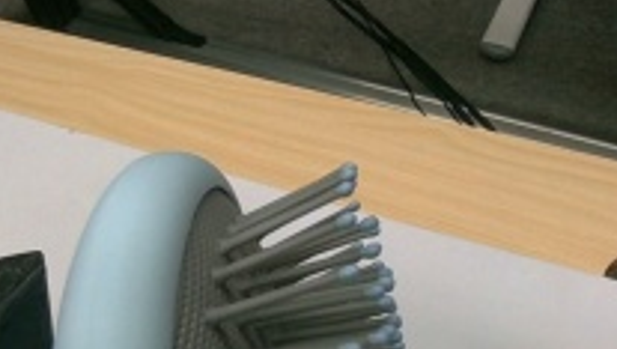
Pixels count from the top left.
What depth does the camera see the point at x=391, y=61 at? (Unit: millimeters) 1400
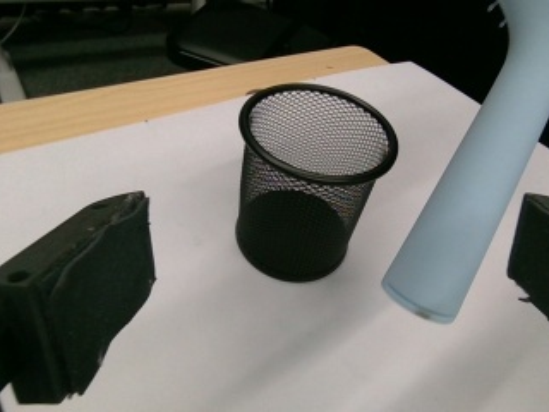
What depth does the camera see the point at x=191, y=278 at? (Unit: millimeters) 244
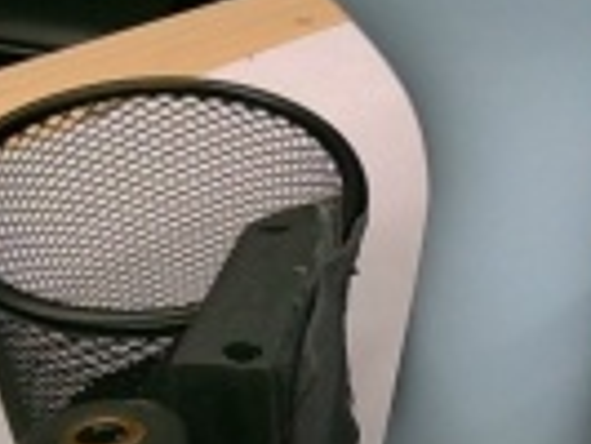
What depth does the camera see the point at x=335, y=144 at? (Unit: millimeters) 227
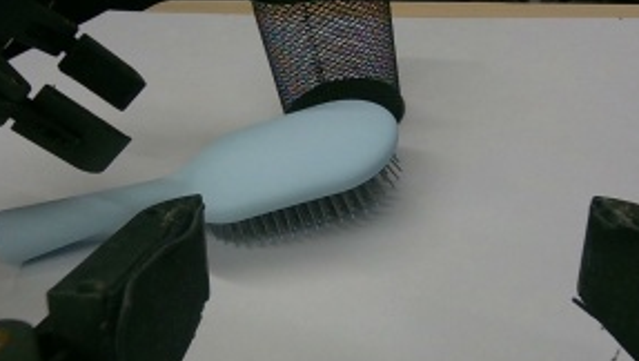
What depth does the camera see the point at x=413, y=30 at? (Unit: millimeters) 432
